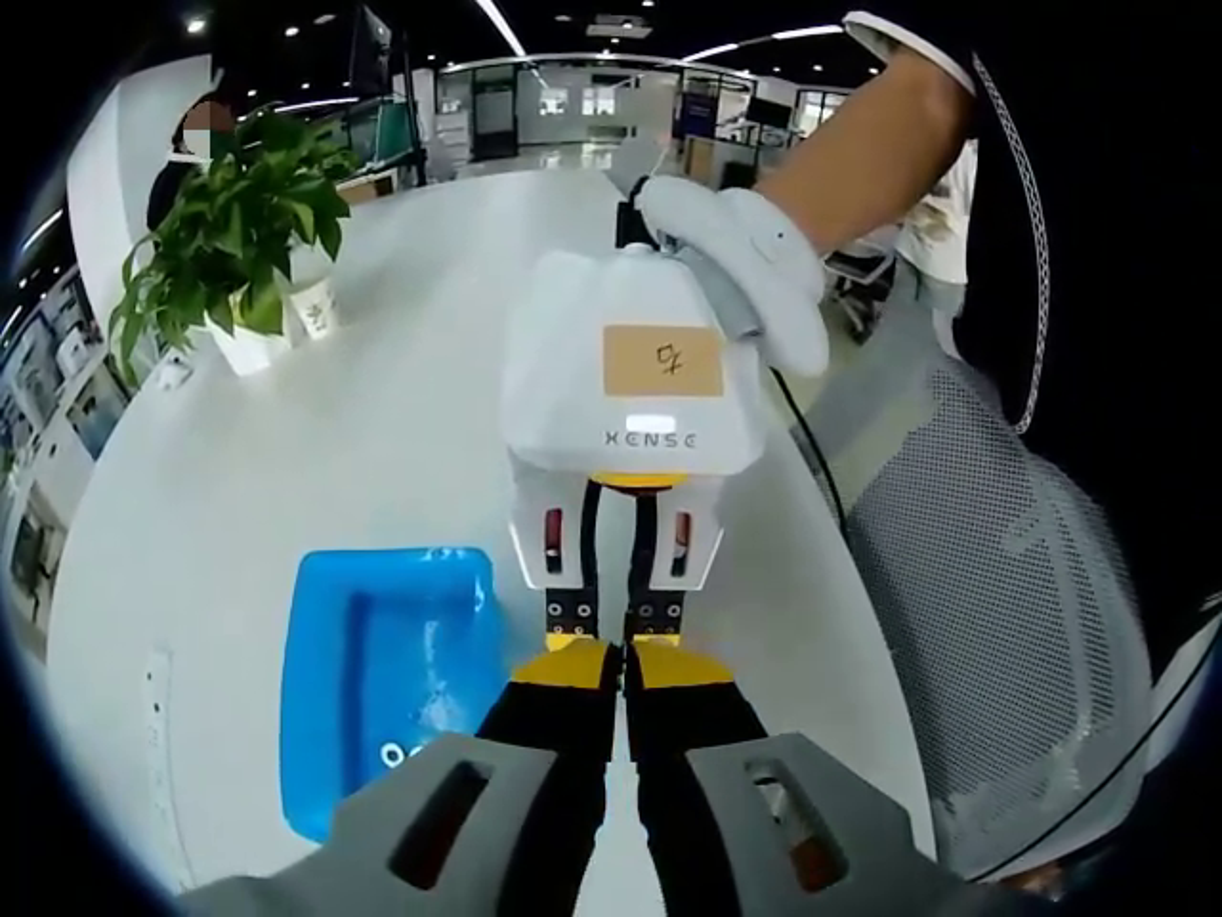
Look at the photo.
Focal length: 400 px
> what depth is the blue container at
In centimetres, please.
19.7 centimetres
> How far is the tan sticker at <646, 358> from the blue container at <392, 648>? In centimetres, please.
22.8 centimetres
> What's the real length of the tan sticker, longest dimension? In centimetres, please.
2.4 centimetres
